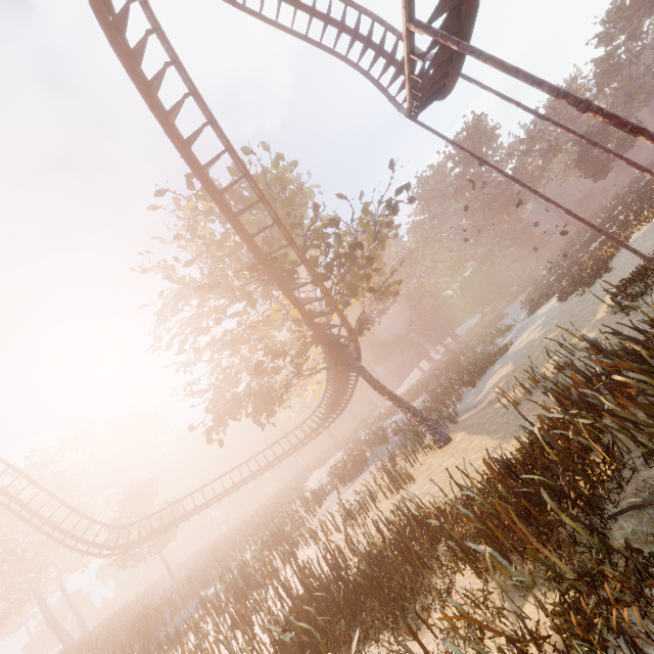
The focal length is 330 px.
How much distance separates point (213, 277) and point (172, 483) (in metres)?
65.5

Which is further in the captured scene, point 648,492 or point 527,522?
point 527,522

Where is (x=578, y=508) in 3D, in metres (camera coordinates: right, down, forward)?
(4.40, 3.17, 5.71)

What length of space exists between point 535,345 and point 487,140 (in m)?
53.3

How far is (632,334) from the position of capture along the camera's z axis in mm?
9945

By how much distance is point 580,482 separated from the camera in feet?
21.4

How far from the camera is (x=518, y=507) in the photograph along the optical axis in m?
7.49

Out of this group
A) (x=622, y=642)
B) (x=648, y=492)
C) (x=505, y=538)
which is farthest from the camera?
(x=505, y=538)

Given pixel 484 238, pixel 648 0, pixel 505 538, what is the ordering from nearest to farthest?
pixel 505 538 < pixel 648 0 < pixel 484 238

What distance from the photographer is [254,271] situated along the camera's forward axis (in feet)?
41.2

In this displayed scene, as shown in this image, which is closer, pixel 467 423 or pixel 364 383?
pixel 467 423

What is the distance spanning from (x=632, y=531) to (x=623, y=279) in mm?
12105

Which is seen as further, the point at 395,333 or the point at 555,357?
the point at 395,333

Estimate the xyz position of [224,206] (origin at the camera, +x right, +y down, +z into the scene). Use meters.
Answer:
(-3.66, -4.28, 11.65)

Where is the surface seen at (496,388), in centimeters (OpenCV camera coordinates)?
(971, 355, 1877)

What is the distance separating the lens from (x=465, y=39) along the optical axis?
26.2 ft

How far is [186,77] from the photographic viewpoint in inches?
395

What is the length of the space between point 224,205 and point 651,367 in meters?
12.5

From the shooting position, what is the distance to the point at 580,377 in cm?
1076

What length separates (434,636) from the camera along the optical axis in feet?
20.4

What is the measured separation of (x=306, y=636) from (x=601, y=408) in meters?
8.97

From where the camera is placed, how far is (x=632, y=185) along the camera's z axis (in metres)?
39.6

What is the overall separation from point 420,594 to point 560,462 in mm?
4472
